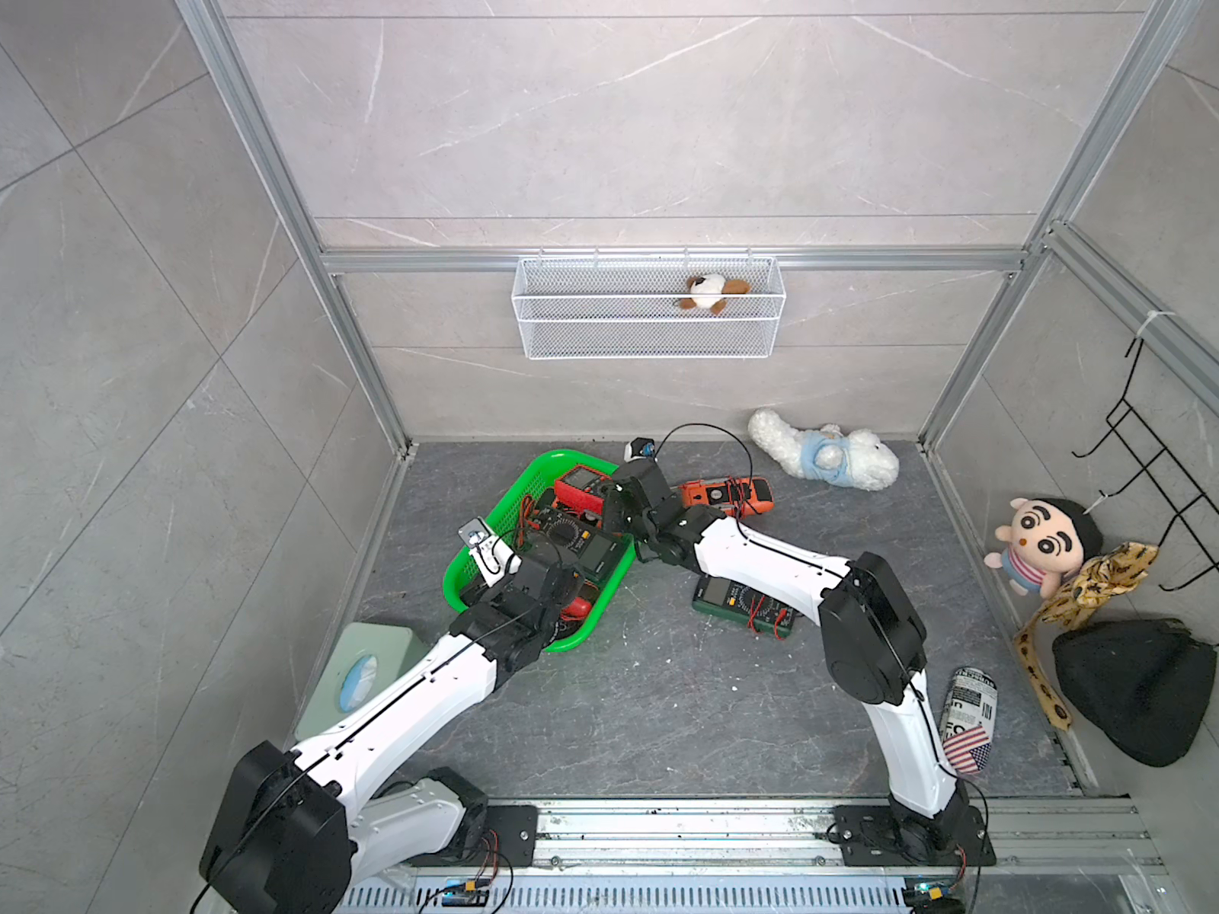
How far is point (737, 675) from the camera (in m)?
0.90
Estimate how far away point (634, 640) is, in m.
0.93
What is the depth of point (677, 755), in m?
0.82
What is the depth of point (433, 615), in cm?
96.3
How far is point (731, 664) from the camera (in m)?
0.91
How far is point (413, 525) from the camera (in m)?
1.09
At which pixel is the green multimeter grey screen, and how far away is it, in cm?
(583, 545), 95.7 cm
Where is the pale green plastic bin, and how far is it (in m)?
(367, 657), 0.839 m
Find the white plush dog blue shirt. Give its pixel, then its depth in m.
(804, 453), 1.097 m
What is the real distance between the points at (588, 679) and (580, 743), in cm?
9.8
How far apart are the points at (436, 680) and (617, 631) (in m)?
0.46
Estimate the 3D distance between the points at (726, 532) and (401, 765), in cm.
40.8
